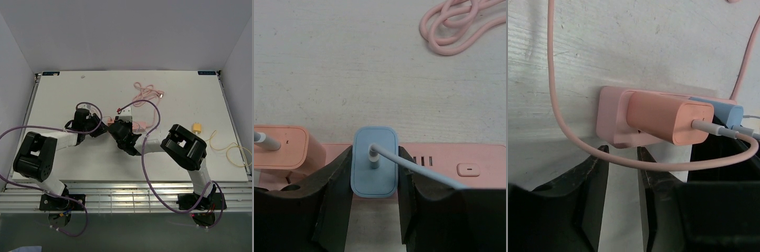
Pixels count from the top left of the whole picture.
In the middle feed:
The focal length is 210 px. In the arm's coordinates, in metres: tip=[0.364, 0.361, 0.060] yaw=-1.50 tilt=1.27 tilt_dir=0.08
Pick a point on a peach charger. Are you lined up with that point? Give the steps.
Peach charger: at (291, 152)
Going straight down, the gripper lands at: (376, 152)
Error right in the image ≈ -0.049 m
Error up in the image ≈ -0.010 m
Image right, in the arm's axes = (cos(yaw), sin(yaw)) = (cos(-1.50), sin(-1.50)) = (0.071, -0.997)
Image up, in the arm's axes = (-sin(yaw), cos(yaw)) = (0.997, 0.071)
Move = error right · image right + error up · image up = -0.049 · (0.071, -0.997) + (-0.010) · (0.997, 0.071) = (-0.013, 0.048) m
Goal = tip + move = (0.364, 0.361) + (-0.013, 0.048) = (0.351, 0.409) m
Distance to move = √((-0.013)² + 0.048²) = 0.050 m
Lined up (within 0.02 m)? 0.050 ≥ 0.02, so no
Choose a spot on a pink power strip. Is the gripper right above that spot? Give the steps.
Pink power strip: at (447, 160)
Going straight down, the gripper lands at: (376, 152)
Error right in the image ≈ 0.055 m
Error up in the image ≈ -0.003 m
Image right, in the arm's axes = (cos(yaw), sin(yaw)) = (cos(-1.50), sin(-1.50)) = (0.071, -0.997)
Image up, in the arm's axes = (-sin(yaw), cos(yaw)) = (0.997, 0.071)
Move = error right · image right + error up · image up = 0.055 · (0.071, -0.997) + (-0.003) · (0.997, 0.071) = (0.001, -0.055) m
Goal = tip + move = (0.364, 0.361) + (0.001, -0.055) = (0.365, 0.306) m
Distance to move = √(0.001² + (-0.055)²) = 0.055 m
Lined up (within 0.02 m)? 0.055 ≥ 0.02, so no
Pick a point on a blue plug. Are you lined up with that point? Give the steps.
Blue plug: at (374, 176)
Going straight down, the gripper lands at: (376, 152)
Error right in the image ≈ 0.000 m
Error up in the image ≈ -0.022 m
Image right, in the arm's axes = (cos(yaw), sin(yaw)) = (cos(-1.50), sin(-1.50)) = (0.071, -0.997)
Image up, in the arm's axes = (-sin(yaw), cos(yaw)) = (0.997, 0.071)
Move = error right · image right + error up · image up = 0.000 · (0.071, -0.997) + (-0.022) · (0.997, 0.071) = (-0.022, -0.002) m
Goal = tip + move = (0.364, 0.361) + (-0.022, -0.002) = (0.342, 0.359) m
Distance to move = √((-0.022)² + (-0.002)²) = 0.022 m
Lined up (within 0.02 m)? 0.022 ≥ 0.02, so no
